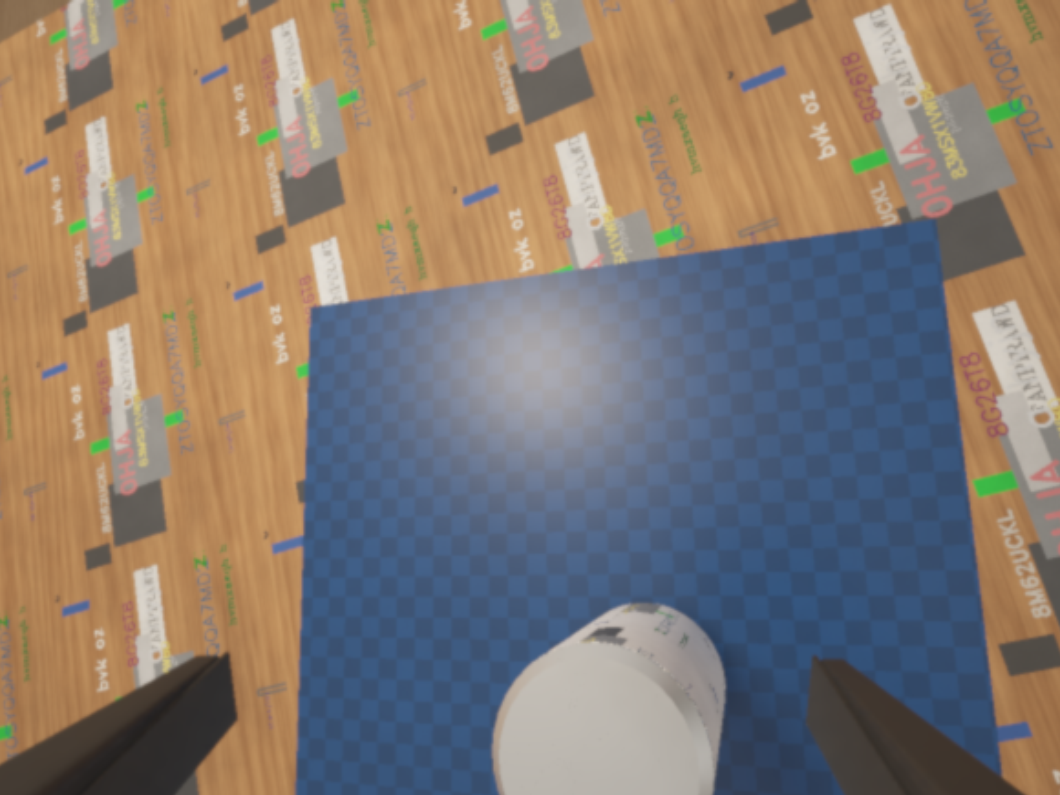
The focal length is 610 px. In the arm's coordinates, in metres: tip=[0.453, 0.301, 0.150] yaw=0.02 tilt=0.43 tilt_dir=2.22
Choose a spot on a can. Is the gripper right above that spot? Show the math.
Can: at (614, 744)
Spot straight below the gripper: (670, 576)
Error right in the picture ≈ -0.005 m
Error up in the picture ≈ -0.043 m
Picture right, in the arm's axes = (cos(yaw), sin(yaw)) = (cos(0.02), sin(0.02)) = (1.000, 0.020)
Picture up, in the arm's axes = (-sin(yaw), cos(yaw)) = (-0.020, 1.000)
Move = error right × picture right + error up × picture up = -0.005 × (1.000, 0.020) + (-0.043) × (-0.020, 1.000) = (-0.004, -0.043) m
Goal = tip + move = (0.453, 0.301) + (-0.004, -0.043) = (0.449, 0.258) m
Distance to move = √((-0.004)² + (-0.043)²) = 0.043 m
Lined up (within 0.02 m)? 0.043 ≥ 0.02, so no
